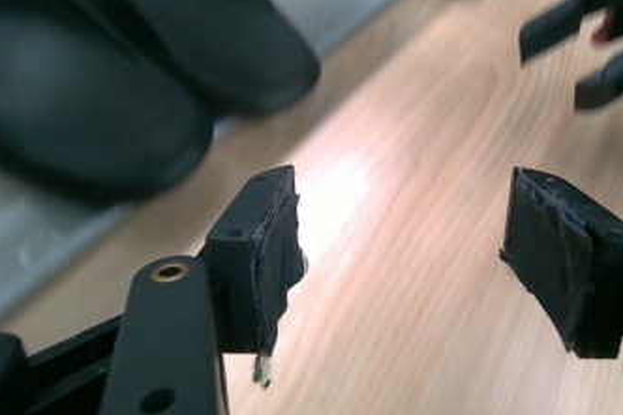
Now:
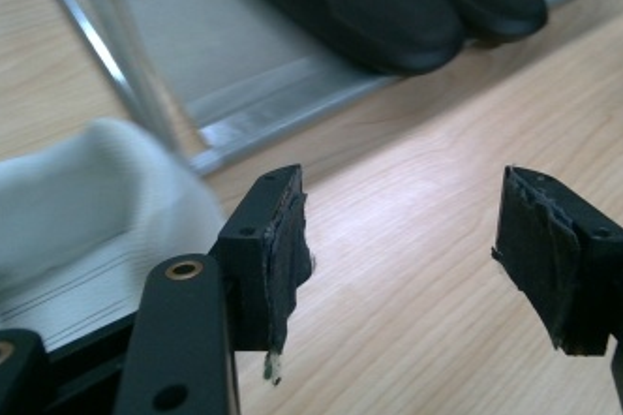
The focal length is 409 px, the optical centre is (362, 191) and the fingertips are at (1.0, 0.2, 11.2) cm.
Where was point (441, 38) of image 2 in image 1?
[178, 139]
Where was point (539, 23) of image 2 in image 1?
[312, 79]
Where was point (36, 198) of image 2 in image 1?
out of view
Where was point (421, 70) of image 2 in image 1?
[168, 184]
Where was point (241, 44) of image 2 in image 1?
out of view
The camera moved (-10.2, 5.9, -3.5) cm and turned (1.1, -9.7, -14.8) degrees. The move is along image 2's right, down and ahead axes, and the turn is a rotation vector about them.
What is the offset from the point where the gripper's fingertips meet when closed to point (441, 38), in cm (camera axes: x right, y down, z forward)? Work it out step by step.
Match in image 1: (178, 139)
Lens distortion: small
Corrected for the turn = (178, 139) rotated by (-1.1, 9.7, 14.8) degrees = (273, 115)
Disparity in x = 273 - 441 = -168 px
Pixels from centre = 273 - 362 = -89 px
Depth = (focal length · move right - pixels from centre · move ahead) / disparity = (409 · (-10.2) - (-89) · (-3.5)) / (-168) = (-4171.8 - 311.5) / (-168) = -4483.3 / (-168) = 26.7 cm
Right of the camera = (x - centre x) · depth / focal length = (441 - 362) · 26.7 / 409 = 5.2 cm
Down from the camera = (y - centre y) · depth / focal length = (38 - 191) · 26.7 / 409 = -10.0 cm
From the fingertips = (right, down, depth) - fingertips = (5.2, -10.0, 26.7) - (1.0, 0.2, 11.2) = (4.2, -10.2, 15.5) cm
Would the fingertips close on that exact spot? no
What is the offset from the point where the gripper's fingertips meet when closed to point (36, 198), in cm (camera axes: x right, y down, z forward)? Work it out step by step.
Match in image 1: out of view, so can't triangulate
Estimated depth ≈ 15.3 cm
Right of the camera = (x - centre x) · depth / focal length = (36 - 362) · 15.3 / 409 = -12.2 cm
Down from the camera = (y - centre y) · depth / focal length = (198 - 191) · 15.3 / 409 = 0.3 cm
From the fingertips = (right, down, depth) - fingertips = (-12.2, 0.3, 15.3) - (1.0, 0.2, 11.2) = (-13.2, 0.1, 4.1) cm
Would the fingertips close on that exact spot? no
